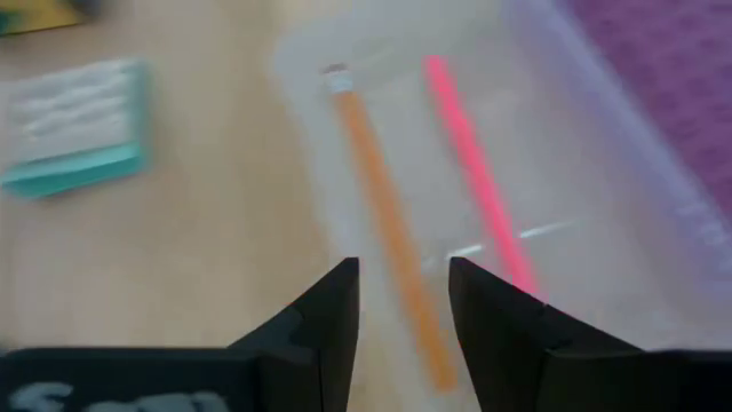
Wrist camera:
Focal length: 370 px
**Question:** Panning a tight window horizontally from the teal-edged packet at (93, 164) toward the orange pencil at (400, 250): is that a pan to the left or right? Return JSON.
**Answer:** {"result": "right"}

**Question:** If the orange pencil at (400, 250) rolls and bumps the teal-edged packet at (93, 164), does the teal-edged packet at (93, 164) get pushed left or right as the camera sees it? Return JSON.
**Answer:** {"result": "left"}

